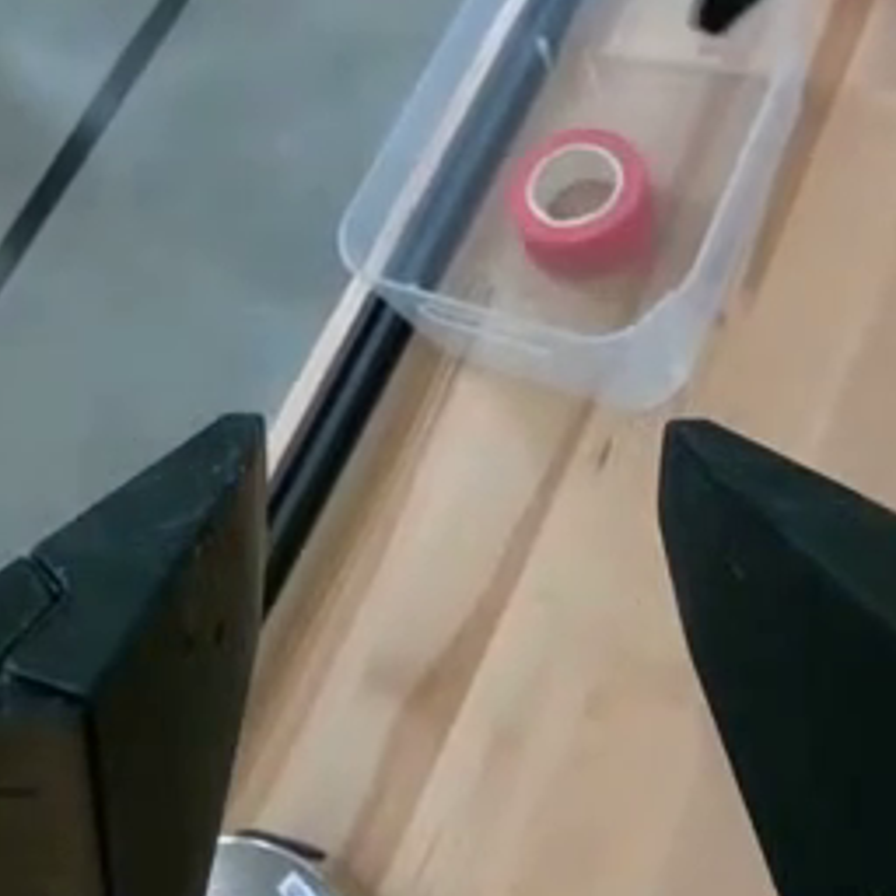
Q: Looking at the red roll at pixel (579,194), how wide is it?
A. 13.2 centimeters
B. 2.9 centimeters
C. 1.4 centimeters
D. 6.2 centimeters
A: D. 6.2 centimeters
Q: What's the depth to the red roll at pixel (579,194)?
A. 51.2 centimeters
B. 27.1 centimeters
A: A. 51.2 centimeters
